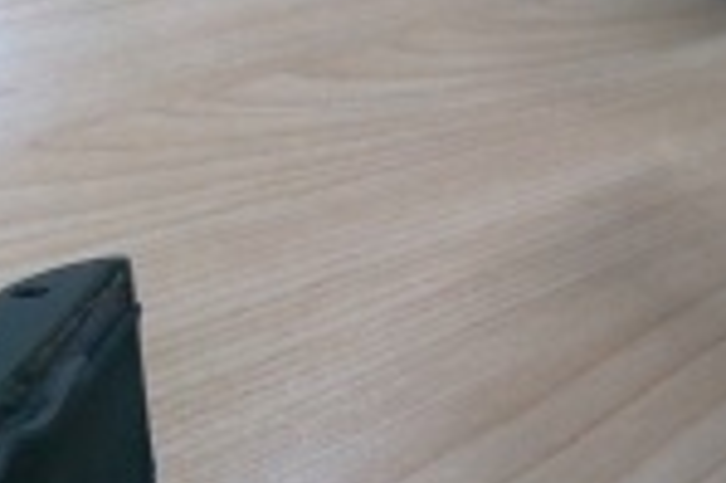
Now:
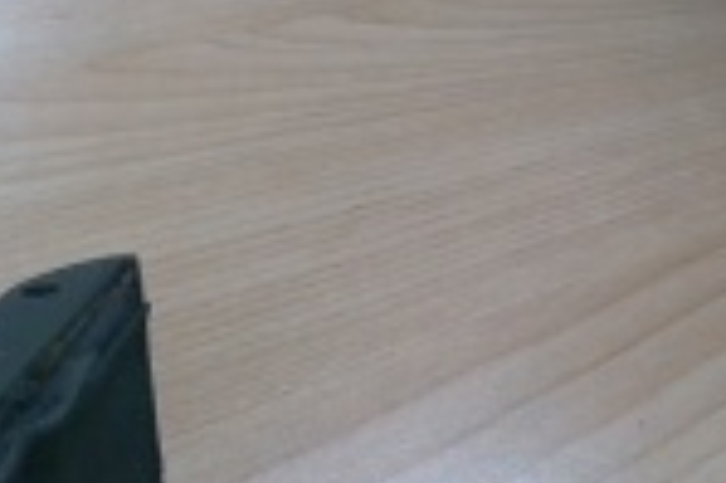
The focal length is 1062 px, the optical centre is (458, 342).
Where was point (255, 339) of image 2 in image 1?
[211, 436]
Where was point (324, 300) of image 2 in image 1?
[283, 388]
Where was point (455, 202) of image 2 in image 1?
[420, 269]
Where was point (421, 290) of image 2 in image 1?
[386, 369]
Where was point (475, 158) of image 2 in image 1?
[440, 219]
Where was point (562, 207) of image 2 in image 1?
[533, 267]
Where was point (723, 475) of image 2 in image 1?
out of view
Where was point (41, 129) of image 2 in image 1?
out of view
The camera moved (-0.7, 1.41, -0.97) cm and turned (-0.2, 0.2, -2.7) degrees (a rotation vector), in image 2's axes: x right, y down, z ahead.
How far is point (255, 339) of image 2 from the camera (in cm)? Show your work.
In image 1: (211, 436)
Lens distortion: small
With the camera's turn undone = (211, 436) rotated by (0.2, -0.2, 2.7) degrees = (203, 421)
Disparity in y = 421 - 339 = 82 px
Pixels from centre = 421 - 342 = 79 px
Depth = (focal length × move down - pixels from centre × move ahead) / disparity = (1062 × 1.41 - 79 × (-0.97)) / 82 = (1497.42 - (-76.63)) / 82 = 1574.05 / 82 = 19.2 cm
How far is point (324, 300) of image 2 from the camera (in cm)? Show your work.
In image 1: (283, 388)
Lens distortion: small
With the camera's turn undone = (283, 388) rotated by (0.2, -0.2, 2.7) degrees = (277, 376)
Disparity in y = 376 - 300 = 76 px
Pixels from centre = 376 - 342 = 34 px
Depth = (focal length × move down - pixels from centre × move ahead) / disparity = (1062 × 1.41 - 34 × (-0.97)) / 76 = (1497.42 - (-32.98)) / 76 = 1530.4 / 76 = 20.1 cm
